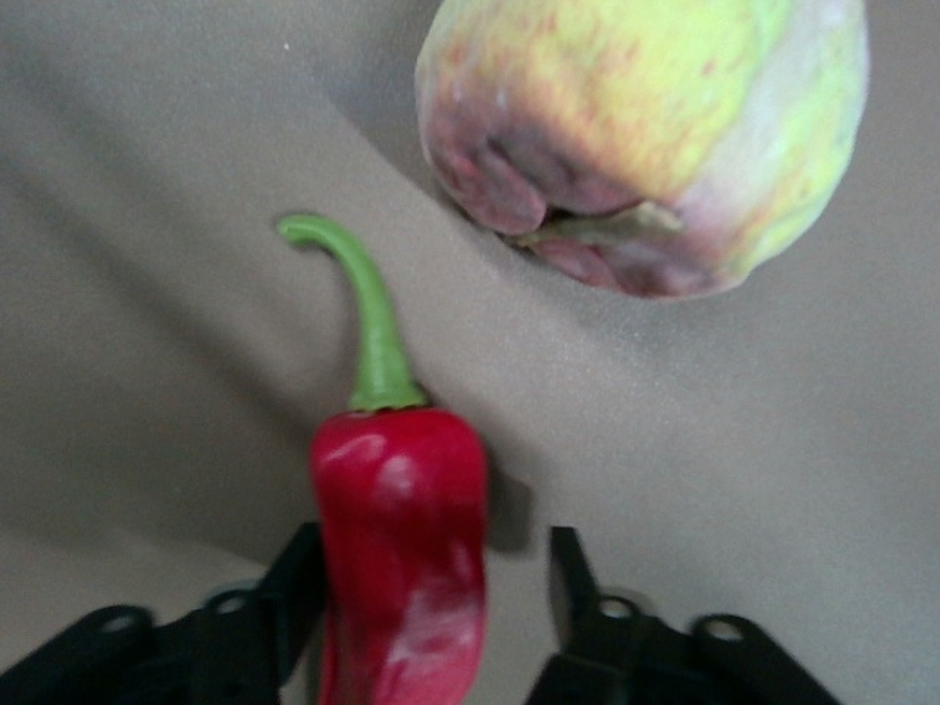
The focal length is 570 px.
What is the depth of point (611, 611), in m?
0.112
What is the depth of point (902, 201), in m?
0.156
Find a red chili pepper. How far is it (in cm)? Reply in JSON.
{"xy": [397, 463], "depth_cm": 11.9}
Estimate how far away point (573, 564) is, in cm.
13.4
